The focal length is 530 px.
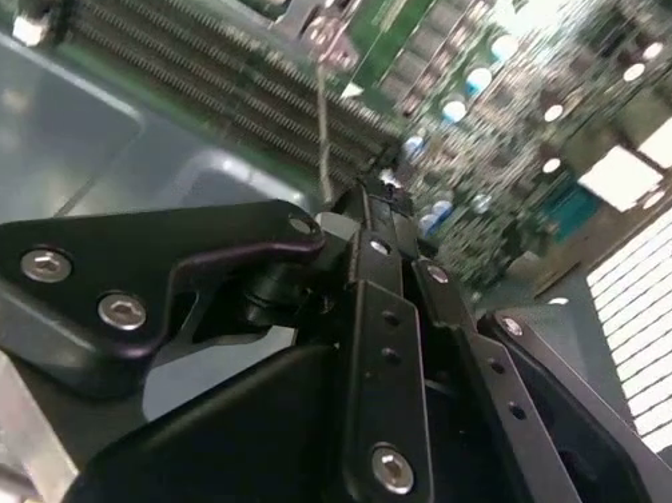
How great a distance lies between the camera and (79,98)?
8.20 inches

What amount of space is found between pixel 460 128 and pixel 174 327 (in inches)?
6.00

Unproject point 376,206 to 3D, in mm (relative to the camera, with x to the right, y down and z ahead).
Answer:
(11, -12, 142)

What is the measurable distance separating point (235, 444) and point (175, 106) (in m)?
0.185

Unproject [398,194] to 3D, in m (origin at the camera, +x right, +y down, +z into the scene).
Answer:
(0.019, -0.017, 0.157)

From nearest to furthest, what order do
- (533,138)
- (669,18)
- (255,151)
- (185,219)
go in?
(185,219)
(669,18)
(533,138)
(255,151)

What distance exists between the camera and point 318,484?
0.065 metres

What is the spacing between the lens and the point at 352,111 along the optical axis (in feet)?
0.690

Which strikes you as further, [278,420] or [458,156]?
[458,156]

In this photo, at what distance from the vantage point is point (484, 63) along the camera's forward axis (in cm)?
18.9

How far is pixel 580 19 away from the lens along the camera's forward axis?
0.581 ft

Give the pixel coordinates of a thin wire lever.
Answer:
(322, 119)

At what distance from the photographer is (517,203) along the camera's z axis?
0.226 meters

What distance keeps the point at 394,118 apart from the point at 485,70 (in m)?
0.040

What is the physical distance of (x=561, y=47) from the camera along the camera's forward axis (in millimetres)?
184

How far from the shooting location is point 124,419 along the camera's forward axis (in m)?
0.068

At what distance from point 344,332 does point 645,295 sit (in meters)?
0.127

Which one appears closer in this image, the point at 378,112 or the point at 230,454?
the point at 230,454
